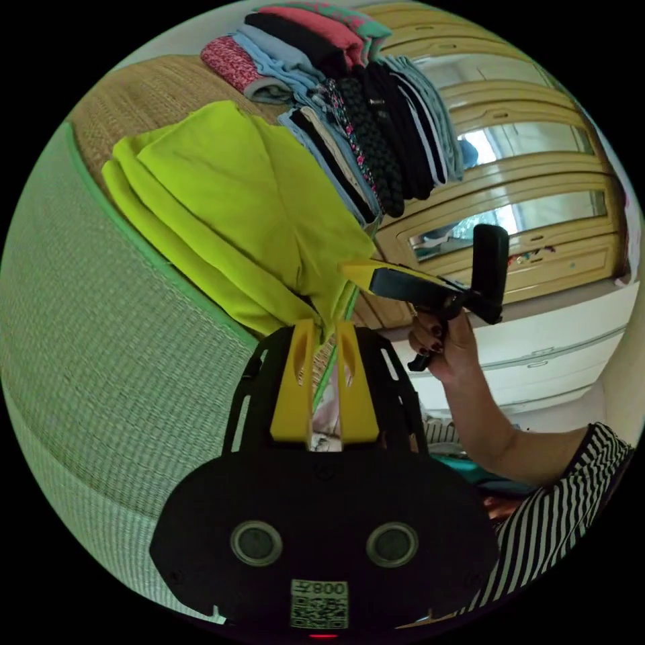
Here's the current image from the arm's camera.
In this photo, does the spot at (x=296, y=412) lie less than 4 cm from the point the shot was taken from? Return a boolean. False
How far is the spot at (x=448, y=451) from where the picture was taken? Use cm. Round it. 57 cm.
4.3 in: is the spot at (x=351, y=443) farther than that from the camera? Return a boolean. False
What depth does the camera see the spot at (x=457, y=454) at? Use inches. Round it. 21 in.
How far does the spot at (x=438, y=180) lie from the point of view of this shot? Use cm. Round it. 29 cm.
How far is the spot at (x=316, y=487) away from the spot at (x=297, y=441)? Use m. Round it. 0.02 m.
